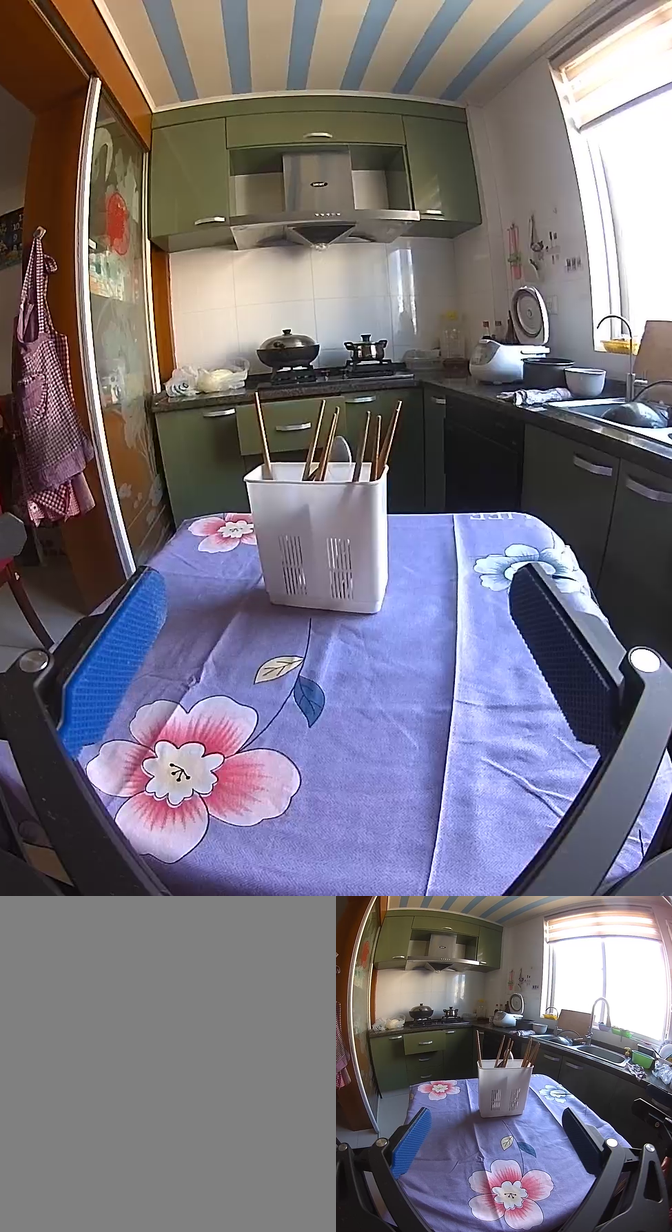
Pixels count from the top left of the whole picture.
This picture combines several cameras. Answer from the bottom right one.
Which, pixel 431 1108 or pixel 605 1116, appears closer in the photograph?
pixel 431 1108

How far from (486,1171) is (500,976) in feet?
7.982

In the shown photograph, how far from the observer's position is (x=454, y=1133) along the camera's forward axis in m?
0.367

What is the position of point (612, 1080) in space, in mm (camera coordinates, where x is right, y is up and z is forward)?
(599, -93, 729)

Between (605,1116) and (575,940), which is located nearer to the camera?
(605,1116)

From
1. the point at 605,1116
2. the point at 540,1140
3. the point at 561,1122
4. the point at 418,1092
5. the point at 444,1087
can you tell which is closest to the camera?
the point at 540,1140

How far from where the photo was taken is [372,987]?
1302 mm

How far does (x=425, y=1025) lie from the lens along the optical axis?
5.462 ft

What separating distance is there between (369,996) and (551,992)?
218.0cm

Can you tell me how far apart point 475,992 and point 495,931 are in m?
1.087

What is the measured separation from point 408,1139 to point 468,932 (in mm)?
2413

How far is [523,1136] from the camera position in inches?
14.89

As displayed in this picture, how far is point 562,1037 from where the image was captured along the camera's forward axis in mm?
1287

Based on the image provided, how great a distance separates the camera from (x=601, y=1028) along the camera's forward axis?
3.983 feet

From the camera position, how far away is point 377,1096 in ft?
4.441

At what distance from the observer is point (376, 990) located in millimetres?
1450

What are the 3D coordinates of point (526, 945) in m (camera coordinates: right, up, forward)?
(0.313, 1.580, 1.693)
